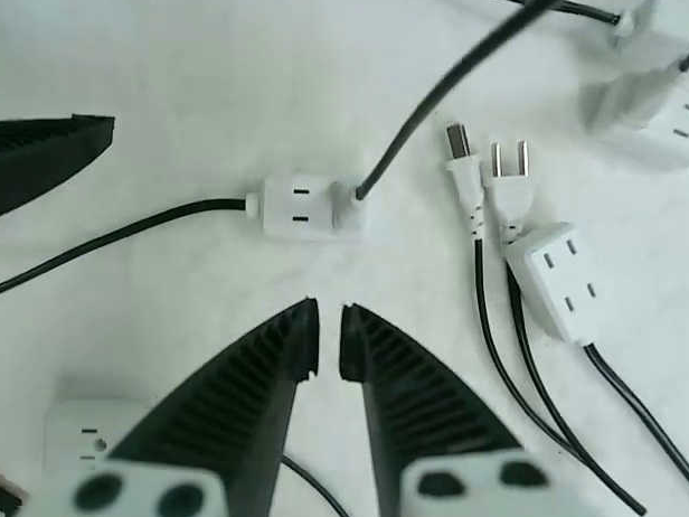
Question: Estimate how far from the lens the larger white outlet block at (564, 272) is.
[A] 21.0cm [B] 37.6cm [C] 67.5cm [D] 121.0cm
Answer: A

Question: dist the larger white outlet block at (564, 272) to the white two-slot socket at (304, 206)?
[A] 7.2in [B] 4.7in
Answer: B

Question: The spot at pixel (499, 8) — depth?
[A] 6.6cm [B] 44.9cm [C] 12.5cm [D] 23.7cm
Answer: D

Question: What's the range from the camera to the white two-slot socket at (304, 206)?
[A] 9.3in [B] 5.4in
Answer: A

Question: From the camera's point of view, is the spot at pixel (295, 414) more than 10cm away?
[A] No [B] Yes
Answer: B

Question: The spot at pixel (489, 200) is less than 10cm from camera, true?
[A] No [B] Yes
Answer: A

